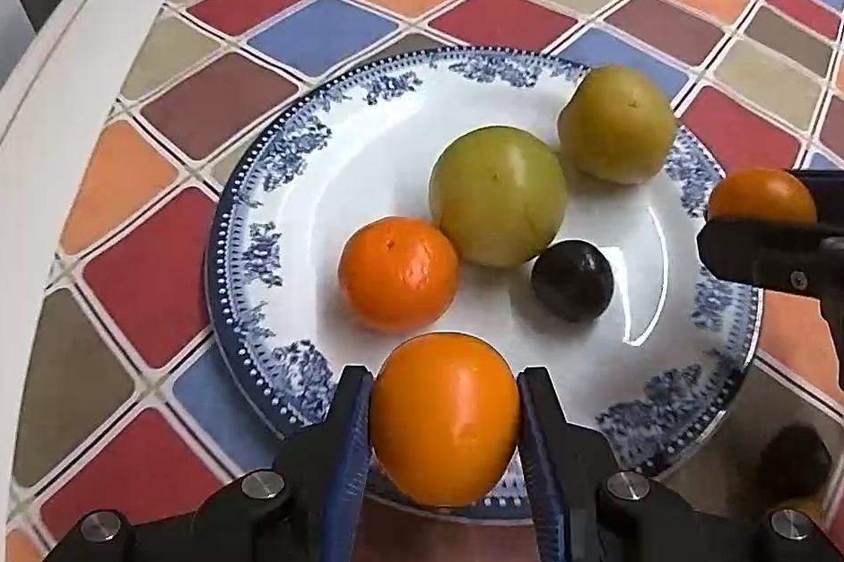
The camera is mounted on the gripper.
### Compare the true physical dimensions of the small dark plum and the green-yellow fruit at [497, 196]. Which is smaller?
The small dark plum

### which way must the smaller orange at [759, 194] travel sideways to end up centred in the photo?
Left

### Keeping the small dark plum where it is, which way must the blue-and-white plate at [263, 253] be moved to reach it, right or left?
Right

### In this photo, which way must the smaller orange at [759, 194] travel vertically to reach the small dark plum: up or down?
Down

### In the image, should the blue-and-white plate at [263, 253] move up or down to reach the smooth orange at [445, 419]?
Down

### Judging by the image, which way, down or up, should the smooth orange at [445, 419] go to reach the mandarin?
Up

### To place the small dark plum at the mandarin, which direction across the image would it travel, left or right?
Left

